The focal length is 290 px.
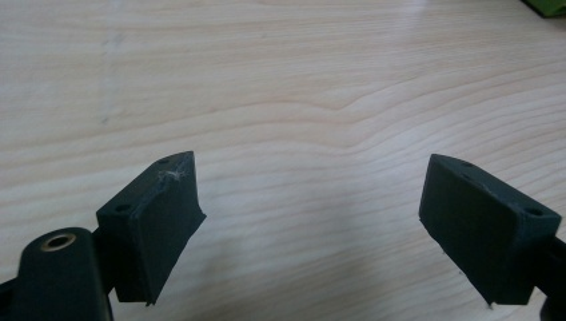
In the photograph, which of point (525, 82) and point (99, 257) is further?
point (525, 82)

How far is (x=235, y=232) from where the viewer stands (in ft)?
0.390

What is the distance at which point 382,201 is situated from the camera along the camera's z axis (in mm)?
130

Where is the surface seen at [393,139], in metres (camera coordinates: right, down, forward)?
(0.057, -0.010, 0.149)

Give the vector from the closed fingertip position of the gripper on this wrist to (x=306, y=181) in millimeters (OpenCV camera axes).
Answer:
(1, 3, 21)

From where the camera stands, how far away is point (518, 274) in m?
0.068

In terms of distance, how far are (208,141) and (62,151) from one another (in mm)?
68

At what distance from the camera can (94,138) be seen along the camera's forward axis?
0.140 metres

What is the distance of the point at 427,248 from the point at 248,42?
0.153 metres

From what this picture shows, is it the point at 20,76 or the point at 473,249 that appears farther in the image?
the point at 20,76

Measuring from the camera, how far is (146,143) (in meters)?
0.139

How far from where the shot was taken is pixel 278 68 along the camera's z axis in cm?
17.3

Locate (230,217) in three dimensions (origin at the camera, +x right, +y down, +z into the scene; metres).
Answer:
(-0.022, 0.024, 0.122)

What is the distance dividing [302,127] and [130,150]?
0.085 metres

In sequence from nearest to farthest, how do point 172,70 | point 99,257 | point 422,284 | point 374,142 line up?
point 99,257 < point 422,284 < point 374,142 < point 172,70

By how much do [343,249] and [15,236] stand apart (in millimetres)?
131

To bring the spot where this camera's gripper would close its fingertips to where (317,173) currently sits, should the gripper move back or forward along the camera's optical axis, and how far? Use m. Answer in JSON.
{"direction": "forward", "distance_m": 0.024}

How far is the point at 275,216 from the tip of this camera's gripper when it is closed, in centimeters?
2.4

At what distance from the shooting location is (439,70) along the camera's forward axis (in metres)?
0.180

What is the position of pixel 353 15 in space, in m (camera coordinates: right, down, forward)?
(0.051, -0.104, 0.206)

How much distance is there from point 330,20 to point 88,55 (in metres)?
0.156

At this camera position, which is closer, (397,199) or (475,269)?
(475,269)

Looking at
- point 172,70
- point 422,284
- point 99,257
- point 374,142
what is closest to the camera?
point 99,257

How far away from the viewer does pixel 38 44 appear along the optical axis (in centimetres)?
17.3

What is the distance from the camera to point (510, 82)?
176 millimetres

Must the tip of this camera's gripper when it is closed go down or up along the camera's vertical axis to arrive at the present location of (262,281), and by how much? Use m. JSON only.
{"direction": "down", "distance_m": 0.039}

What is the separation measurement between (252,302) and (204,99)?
104 millimetres
